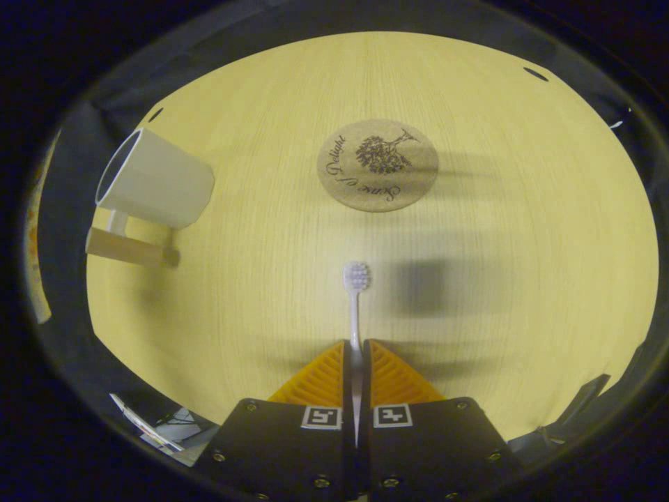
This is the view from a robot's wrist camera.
[request] Let me check the distance from pixel (380,224) to pixel (267,159). (Unit: mm) A rough figure will do.
[reply] 137 millimeters
[request] Tell me the distance between the camera and pixel (486,272). (Unit: mm) A rough figure will do.
[reply] 145 millimeters
[request] Tell me the distance from the viewpoint to pixel (509,182). (Unit: mm) A rough figure will do.
[reply] 152 millimeters
[request] Who's closer to the camera, pixel (266,348) or pixel (267,159)?
[reply] pixel (266,348)
[request] Distance, pixel (502,332) to pixel (516,288)? (Unit: mm) A rough figure will do.
[reply] 41 millimeters
[request] Pixel (516,288) — depth? (Unit: mm) A rough figure will do.
[reply] 135 millimeters
